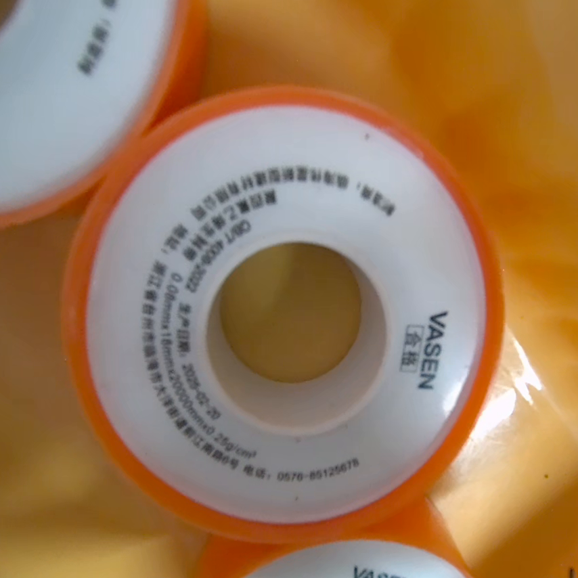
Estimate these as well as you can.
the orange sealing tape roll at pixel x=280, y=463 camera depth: 8 cm.
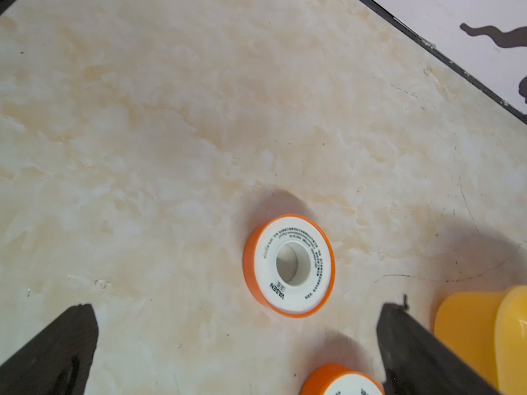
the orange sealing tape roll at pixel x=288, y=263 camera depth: 26 cm.
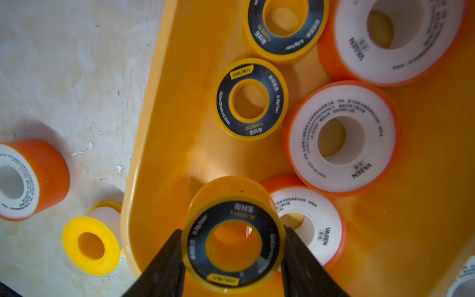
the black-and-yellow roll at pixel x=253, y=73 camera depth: 12 cm.
